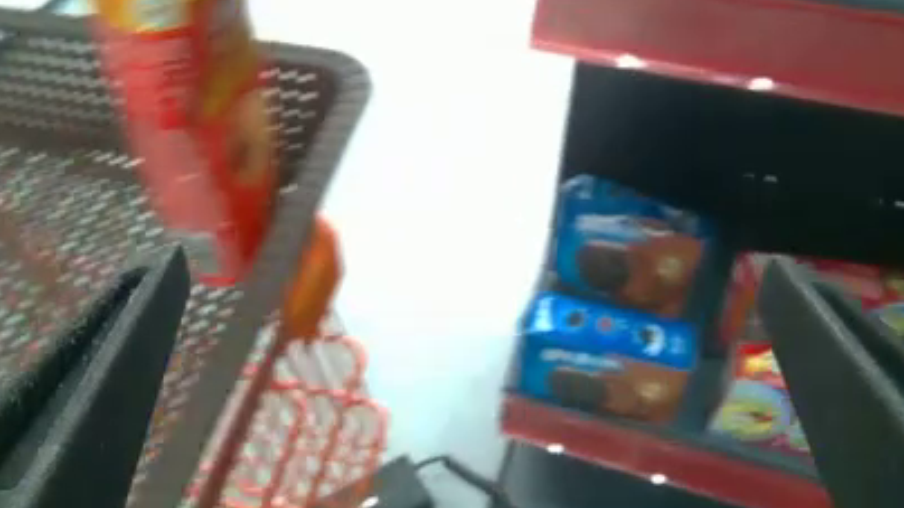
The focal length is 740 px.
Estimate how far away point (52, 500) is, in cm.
8.2
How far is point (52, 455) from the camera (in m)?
0.083
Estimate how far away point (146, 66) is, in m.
0.229
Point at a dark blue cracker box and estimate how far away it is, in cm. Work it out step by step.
Position in the image: (609, 356)
Edges: (521, 341), (687, 379)
Span in the image = sqrt((687 - 521)^2 + (379 - 341)^2) = 170 px
Actual span ≈ 11.5 cm
Distance = focal length * actual span / span in the image = 740 * 11.5 / 170 = 50.1 cm
